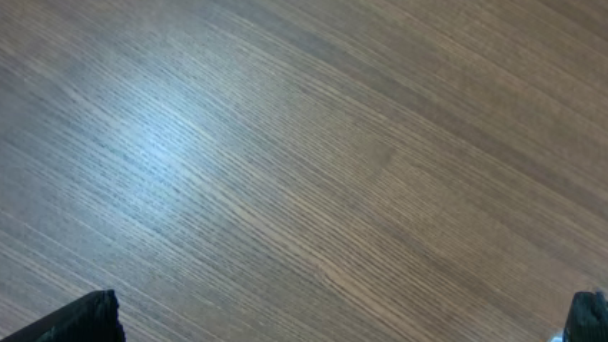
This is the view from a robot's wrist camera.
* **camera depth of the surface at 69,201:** 0.294 m
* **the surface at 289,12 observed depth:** 0.337 m
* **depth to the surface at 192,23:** 0.329 m
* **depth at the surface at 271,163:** 0.308 m
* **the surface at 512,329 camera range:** 0.291 m
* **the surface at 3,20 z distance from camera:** 0.320 m
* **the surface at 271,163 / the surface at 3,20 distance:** 0.202 m
